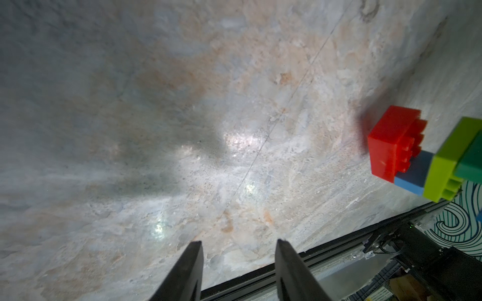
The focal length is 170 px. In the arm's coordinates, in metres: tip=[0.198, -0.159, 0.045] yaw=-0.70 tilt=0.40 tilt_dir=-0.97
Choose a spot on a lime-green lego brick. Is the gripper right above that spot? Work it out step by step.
Lime-green lego brick: at (437, 177)
Going straight down, the gripper lands at: (217, 196)
Error right in the image ≈ 0.161 m
Error up in the image ≈ 0.009 m
Image right, in the arm's axes = (cos(yaw), sin(yaw)) = (cos(-0.70), sin(-0.70)) = (0.765, -0.644)
Image up, in the arm's axes = (-sin(yaw), cos(yaw)) = (0.644, 0.765)
Move = error right × image right + error up × image up = 0.161 × (0.765, -0.644) + 0.009 × (0.644, 0.765) = (0.129, -0.097) m
Target = tip + move = (0.198, -0.159) + (0.129, -0.097) = (0.327, -0.256) m
Distance to move = √(0.129² + (-0.097)²) = 0.161 m
Lined up (within 0.02 m)? 0.161 ≥ 0.02, so no
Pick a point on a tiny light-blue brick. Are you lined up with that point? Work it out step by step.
Tiny light-blue brick: at (410, 180)
Going straight down, the gripper lands at: (217, 196)
Error right in the image ≈ 0.161 m
Error up in the image ≈ -0.003 m
Image right, in the arm's axes = (cos(yaw), sin(yaw)) = (cos(-0.70), sin(-0.70)) = (0.765, -0.644)
Image up, in the arm's axes = (-sin(yaw), cos(yaw)) = (0.644, 0.765)
Move = error right × image right + error up × image up = 0.161 × (0.765, -0.644) + (-0.003) × (0.644, 0.765) = (0.121, -0.106) m
Target = tip + move = (0.198, -0.159) + (0.121, -0.106) = (0.319, -0.265) m
Distance to move = √(0.121² + (-0.106)²) = 0.161 m
Lined up (within 0.02 m)? 0.161 ≥ 0.02, so no
